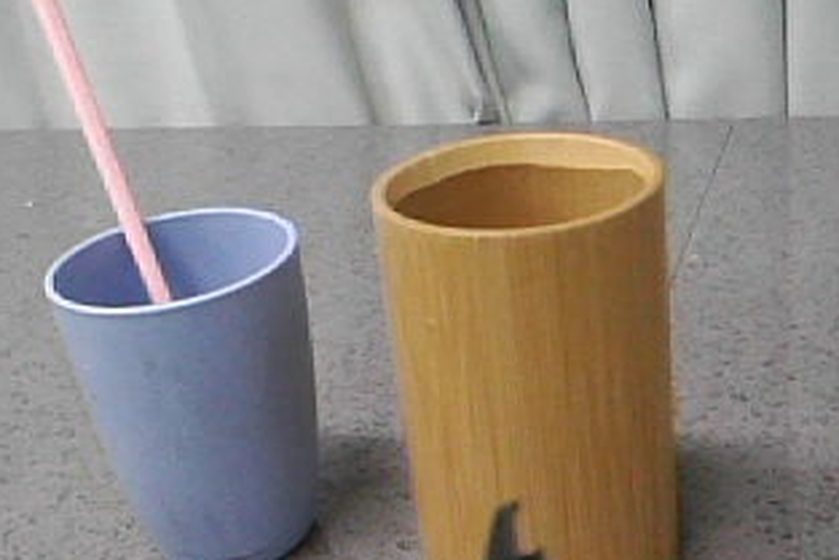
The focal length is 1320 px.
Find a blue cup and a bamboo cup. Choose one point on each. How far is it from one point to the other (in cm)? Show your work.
Blue cup: pixel (197, 381), depth ≈ 39.1 cm
Bamboo cup: pixel (524, 261), depth ≈ 33.5 cm
Difference in the image plane ≈ 10.0 cm
Depth difference = 39.1 − 33.5 = 5.6 cm
Distance = √(difference in the image plane² + depth difference²) = √(10.0² + 5.6²) = 11.5 cm
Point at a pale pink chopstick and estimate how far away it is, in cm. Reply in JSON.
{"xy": [65, 52], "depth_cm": 44.5}
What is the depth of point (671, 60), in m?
0.79
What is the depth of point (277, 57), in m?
0.87
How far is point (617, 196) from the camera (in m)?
0.38
